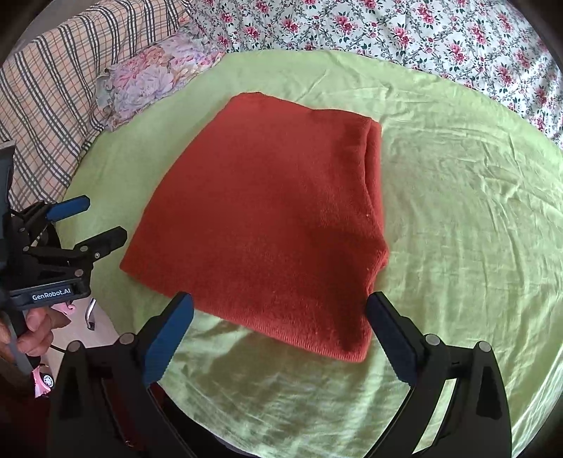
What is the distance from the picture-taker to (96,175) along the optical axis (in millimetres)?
342

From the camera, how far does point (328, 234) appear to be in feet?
0.524

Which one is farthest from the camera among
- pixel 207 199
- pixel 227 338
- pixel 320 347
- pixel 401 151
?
pixel 401 151

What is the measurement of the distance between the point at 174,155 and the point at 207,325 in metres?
0.279

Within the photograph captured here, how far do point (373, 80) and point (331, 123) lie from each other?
24.0 centimetres

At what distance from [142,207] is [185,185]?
0.356 feet

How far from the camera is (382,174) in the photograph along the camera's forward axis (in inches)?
9.26

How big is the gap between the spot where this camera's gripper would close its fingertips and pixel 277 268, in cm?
2.8

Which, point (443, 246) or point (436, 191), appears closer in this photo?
point (443, 246)

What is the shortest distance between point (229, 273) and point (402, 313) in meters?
0.135

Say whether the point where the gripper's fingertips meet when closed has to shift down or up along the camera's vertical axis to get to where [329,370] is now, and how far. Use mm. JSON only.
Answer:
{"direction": "down", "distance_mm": 58}

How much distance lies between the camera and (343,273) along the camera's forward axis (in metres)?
0.136

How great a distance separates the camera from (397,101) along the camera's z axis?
317 mm

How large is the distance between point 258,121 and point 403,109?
10.72 inches

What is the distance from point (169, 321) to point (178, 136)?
0.379 m

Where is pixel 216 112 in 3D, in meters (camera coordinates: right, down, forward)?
(-0.127, -0.245, 0.380)

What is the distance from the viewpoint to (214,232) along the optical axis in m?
0.180

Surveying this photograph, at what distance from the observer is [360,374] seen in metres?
0.117

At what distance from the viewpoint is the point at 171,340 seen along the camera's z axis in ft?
0.263

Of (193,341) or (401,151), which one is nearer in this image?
(193,341)

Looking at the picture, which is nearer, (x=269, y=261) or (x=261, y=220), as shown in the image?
(x=269, y=261)

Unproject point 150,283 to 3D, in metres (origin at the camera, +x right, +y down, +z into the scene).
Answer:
(-0.123, 0.047, 0.178)

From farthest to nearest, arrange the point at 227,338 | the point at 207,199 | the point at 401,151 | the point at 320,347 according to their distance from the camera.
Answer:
the point at 401,151
the point at 207,199
the point at 227,338
the point at 320,347

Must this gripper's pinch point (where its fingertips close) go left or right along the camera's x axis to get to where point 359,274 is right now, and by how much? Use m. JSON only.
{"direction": "right", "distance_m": 0.049}

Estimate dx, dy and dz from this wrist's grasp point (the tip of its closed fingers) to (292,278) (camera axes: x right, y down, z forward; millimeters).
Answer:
(8, -6, 18)

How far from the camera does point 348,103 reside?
1.102ft

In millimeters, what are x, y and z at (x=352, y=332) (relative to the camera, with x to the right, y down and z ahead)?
(43, 58, 114)
